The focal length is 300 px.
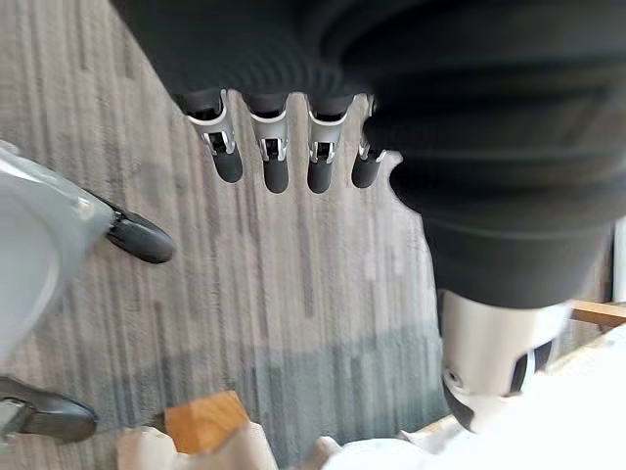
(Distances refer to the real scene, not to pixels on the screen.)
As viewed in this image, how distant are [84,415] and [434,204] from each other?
2.127 feet

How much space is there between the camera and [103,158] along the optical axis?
508 millimetres

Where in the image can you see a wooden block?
(204,422)

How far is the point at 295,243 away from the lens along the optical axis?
66.6cm

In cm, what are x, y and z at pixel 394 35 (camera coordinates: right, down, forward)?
(1.3, -3.6, 5.1)

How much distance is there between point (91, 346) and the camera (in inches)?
20.35

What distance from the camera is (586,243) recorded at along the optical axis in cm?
6.2

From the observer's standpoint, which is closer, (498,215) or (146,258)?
(498,215)

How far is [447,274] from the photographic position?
0.269ft

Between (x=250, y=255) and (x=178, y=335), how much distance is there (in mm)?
201

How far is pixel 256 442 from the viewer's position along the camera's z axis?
0.391m

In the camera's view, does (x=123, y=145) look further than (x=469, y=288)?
Yes

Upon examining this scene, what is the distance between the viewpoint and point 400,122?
6.3 cm

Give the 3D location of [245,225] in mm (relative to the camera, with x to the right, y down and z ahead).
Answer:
(-151, -54, 615)

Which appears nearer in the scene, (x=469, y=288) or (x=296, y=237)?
(x=469, y=288)

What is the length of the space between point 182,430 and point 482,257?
60.9cm

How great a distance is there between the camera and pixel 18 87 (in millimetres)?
454

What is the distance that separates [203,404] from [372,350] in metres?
0.404
